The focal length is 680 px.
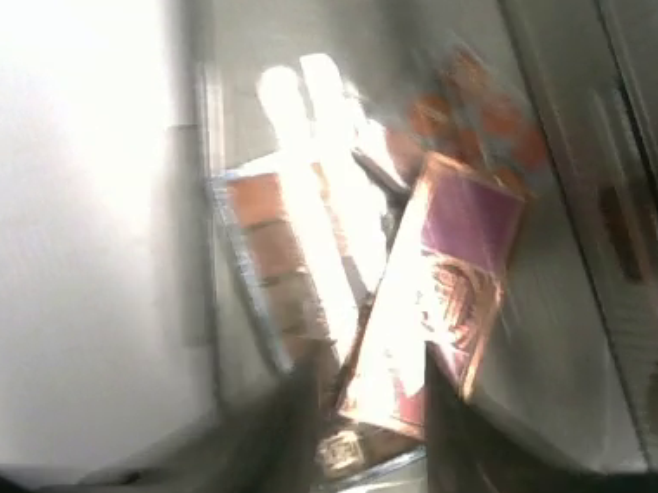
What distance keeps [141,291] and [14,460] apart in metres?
0.075

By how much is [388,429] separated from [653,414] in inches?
3.86

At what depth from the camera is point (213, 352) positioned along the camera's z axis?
26.6cm

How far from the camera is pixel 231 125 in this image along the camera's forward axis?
0.273 meters

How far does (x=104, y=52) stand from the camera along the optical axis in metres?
0.267

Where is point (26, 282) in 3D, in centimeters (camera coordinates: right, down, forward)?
(-10.9, 1.4, 25.7)

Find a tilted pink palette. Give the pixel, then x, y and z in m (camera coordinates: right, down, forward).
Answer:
(444, 262), at (0.045, 0.006, 0.258)

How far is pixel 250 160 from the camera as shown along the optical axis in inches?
10.77

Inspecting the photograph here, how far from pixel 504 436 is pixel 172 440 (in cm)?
19.7

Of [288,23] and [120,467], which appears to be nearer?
[120,467]

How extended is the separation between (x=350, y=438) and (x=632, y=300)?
0.120 m

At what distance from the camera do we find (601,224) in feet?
0.709

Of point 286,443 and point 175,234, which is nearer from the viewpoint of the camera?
point 286,443

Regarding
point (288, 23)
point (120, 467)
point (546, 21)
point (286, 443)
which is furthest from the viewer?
point (288, 23)

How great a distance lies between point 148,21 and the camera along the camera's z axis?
0.270 m

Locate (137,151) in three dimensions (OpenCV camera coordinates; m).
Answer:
(-0.071, -0.036, 0.266)

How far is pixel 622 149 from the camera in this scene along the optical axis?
7.58 inches

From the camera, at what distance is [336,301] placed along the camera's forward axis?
276mm
